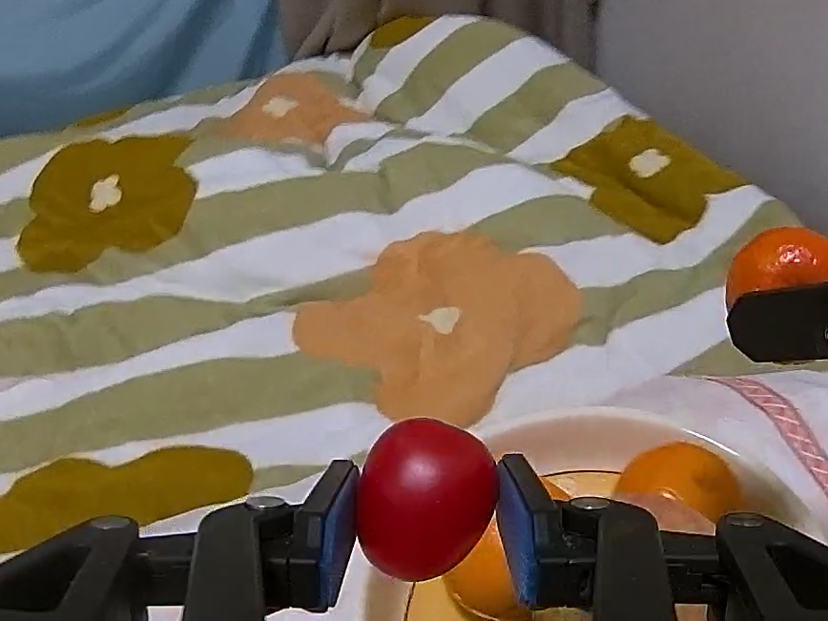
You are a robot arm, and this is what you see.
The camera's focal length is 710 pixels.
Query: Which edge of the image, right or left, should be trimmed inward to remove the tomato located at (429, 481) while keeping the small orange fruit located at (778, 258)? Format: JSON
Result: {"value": "left"}
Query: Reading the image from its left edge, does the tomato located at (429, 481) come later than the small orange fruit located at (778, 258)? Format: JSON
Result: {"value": "no"}
